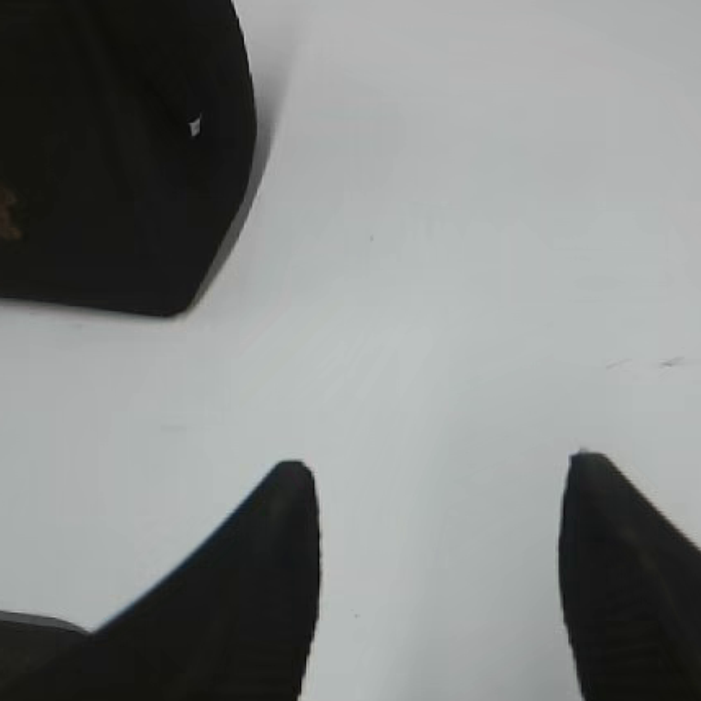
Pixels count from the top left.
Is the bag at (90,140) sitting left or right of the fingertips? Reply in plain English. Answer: Horizontally, the bag at (90,140) is offset from the gripper to the left.
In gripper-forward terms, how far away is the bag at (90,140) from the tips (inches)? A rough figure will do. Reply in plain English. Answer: Measured along the approach axis, the fingertips are short of the bag at (90,140) by 10 in.
